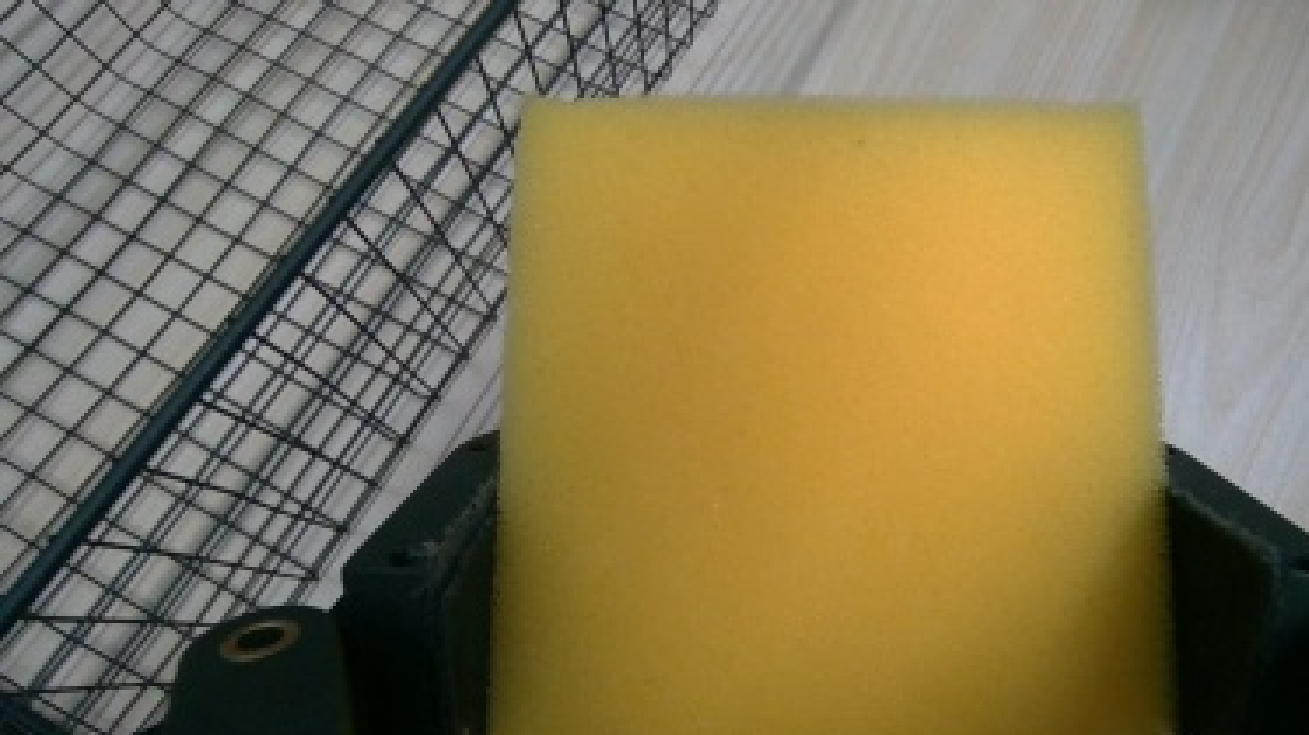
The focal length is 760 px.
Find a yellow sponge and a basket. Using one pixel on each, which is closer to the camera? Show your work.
Yellow sponge: at (831, 624), depth ≈ 7.1 cm
Basket: at (253, 148), depth ≈ 22.0 cm
Compare the depths: 7.1 < 22.0
Answer: yellow sponge
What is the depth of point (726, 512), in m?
0.072
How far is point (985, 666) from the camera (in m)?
0.072
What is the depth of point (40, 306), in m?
0.205
